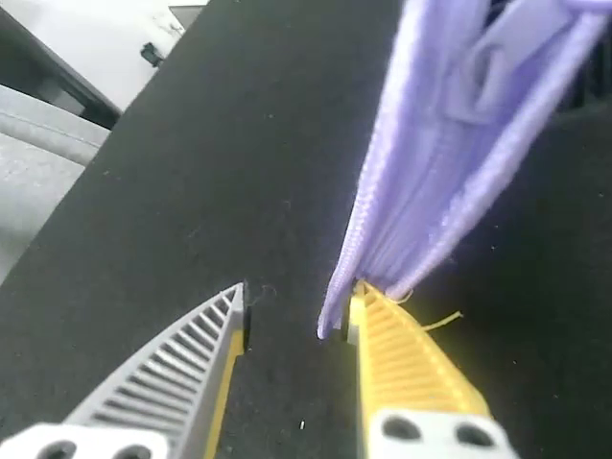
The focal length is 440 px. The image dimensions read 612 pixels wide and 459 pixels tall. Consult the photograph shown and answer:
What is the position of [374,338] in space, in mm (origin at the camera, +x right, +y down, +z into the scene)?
(18, 28, 113)

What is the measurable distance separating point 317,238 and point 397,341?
0.647ft

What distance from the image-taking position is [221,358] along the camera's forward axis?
0.102 meters

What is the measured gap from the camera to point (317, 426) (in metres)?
0.256

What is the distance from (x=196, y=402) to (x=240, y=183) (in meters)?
0.291

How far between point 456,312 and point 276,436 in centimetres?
13.0

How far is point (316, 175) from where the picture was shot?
13.10 inches

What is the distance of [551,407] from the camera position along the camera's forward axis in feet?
0.672

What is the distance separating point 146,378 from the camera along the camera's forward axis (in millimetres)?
89

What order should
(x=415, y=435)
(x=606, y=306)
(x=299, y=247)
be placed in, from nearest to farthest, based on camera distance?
1. (x=415, y=435)
2. (x=606, y=306)
3. (x=299, y=247)

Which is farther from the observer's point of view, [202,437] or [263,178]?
[263,178]

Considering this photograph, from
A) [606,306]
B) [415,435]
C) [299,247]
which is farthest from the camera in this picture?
[299,247]

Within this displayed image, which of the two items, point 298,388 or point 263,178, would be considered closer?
point 298,388

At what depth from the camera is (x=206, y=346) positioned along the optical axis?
10.1 cm

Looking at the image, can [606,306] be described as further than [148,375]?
Yes

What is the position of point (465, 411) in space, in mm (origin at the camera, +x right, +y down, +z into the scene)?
(31, 35, 86)

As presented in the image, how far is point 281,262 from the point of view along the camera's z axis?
1.024ft

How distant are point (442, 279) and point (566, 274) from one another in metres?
0.061

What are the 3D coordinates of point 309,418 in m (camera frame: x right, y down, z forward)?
(0.002, 0.111, 0.261)

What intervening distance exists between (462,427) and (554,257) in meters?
0.188

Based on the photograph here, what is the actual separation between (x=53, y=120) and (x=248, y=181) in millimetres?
434

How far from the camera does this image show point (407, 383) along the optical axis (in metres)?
0.096

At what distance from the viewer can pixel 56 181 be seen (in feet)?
1.991
